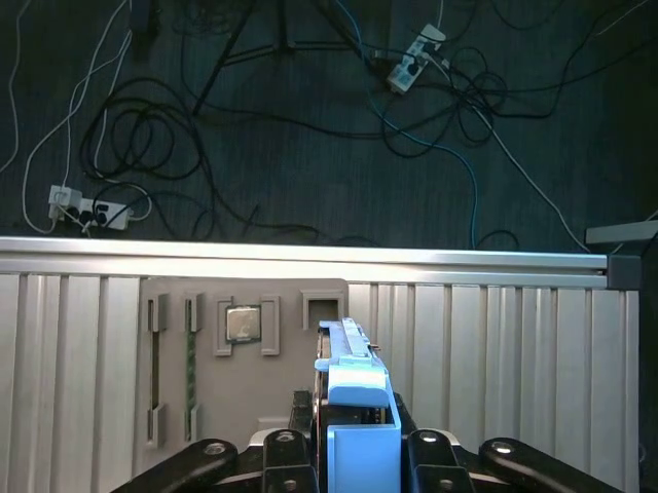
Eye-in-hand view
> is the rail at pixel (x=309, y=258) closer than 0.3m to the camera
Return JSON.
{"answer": false}
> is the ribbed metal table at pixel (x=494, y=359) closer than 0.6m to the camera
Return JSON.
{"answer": true}
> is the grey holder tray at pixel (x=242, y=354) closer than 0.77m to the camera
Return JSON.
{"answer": true}
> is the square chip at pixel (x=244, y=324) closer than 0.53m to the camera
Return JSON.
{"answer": true}
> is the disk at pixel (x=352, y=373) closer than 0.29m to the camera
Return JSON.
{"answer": true}
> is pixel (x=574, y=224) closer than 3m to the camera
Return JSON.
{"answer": true}
